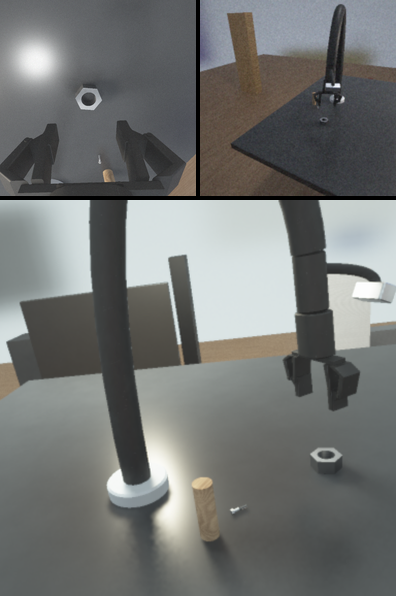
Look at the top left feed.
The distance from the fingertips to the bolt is nineteen centimetres.
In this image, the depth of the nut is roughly twenty-three centimetres.
